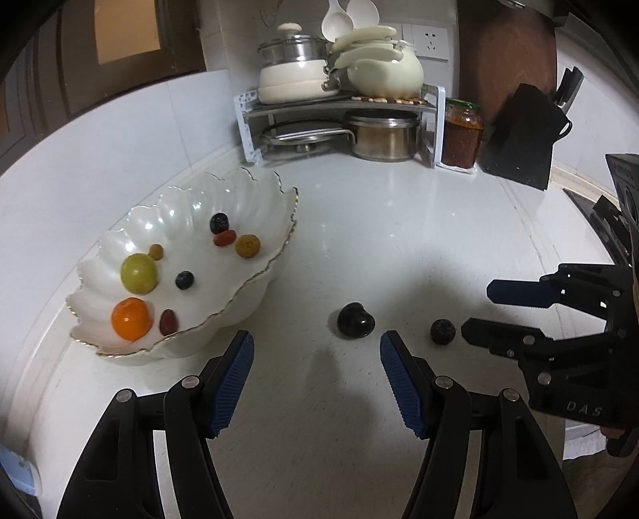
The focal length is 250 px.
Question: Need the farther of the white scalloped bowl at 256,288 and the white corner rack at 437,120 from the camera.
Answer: the white corner rack

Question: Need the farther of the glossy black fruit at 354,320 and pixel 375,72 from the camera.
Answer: pixel 375,72

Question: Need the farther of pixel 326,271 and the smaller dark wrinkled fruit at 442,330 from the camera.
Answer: pixel 326,271

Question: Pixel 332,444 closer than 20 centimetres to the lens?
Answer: yep

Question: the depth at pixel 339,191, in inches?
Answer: 14.6 inches

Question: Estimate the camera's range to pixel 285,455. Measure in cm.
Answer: 13.1 centimetres

